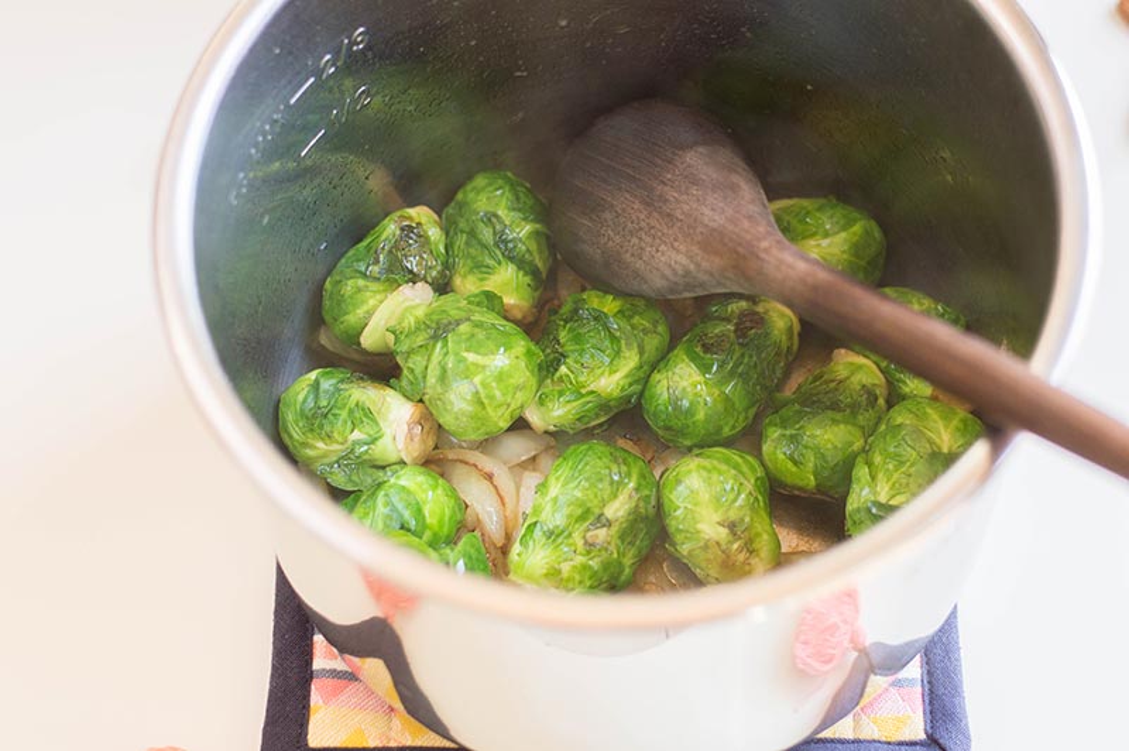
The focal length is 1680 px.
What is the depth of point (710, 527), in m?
0.39
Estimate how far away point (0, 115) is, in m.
0.48
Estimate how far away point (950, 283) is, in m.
0.42
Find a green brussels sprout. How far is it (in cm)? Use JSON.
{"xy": [352, 427], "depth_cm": 39.9}
